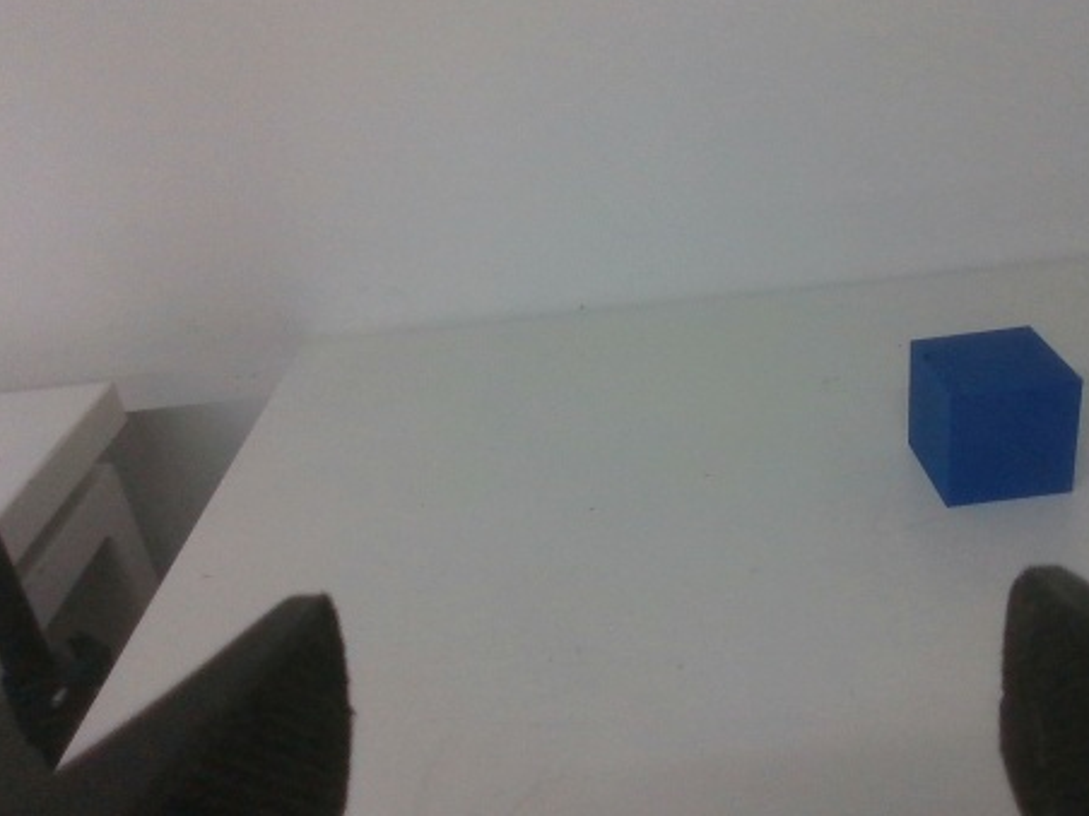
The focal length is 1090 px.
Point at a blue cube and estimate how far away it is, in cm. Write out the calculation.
Location: (993, 417)
Edges: (909, 425), (1079, 405)
Apparent span = √((1079 − 909)² + (425 − 405)²) = 171 px
Real span ≈ 7.0 cm
Depth = focal length × real span / apparent span = 1090 × 7.0 / 171 = 44.6 cm
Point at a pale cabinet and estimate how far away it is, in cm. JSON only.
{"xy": [51, 460], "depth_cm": 55.6}
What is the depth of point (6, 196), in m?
0.614
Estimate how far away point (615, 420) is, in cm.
53.4
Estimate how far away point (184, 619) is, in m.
0.432
